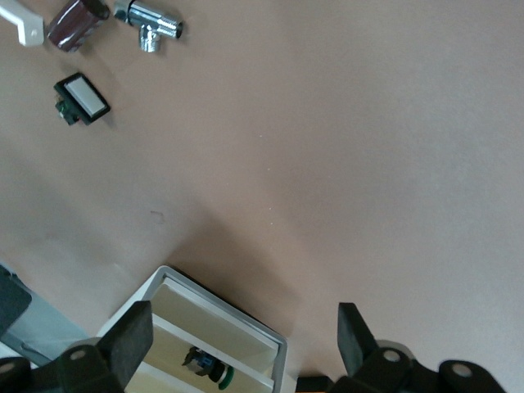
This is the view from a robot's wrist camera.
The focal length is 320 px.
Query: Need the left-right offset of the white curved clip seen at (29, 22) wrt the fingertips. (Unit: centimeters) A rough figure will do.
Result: Left 22cm
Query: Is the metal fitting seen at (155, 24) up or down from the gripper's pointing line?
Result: Up
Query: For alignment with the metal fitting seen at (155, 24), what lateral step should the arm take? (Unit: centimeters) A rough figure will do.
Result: Left 9cm
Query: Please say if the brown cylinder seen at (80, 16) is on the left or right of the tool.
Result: Left
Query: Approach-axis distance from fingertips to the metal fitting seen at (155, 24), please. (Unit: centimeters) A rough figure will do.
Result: 14cm
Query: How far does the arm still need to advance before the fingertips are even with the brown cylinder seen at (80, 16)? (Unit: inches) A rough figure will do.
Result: 6in
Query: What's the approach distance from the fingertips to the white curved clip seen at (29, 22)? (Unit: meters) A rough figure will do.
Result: 0.17m
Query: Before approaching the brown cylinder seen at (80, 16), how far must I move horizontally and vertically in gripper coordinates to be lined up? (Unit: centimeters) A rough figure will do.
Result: Left 16cm, up 22cm
